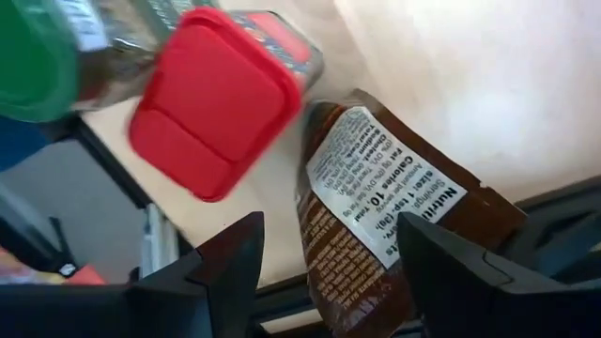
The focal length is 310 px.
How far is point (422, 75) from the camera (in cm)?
16.4
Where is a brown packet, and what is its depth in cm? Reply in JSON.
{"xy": [360, 184], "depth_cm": 11.8}
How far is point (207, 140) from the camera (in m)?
0.112
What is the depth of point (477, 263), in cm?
6.8
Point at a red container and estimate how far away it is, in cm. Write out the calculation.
Location: (222, 101)
Edges: (157, 61), (261, 152)
Size in the image = sqrt((261 - 157)**2 + (152 - 61)**2) = 138 px
True size ~ 4.6 cm
Depth = focal length * true size / size in the image = 310 * 4.6 / 138 = 10.3 cm
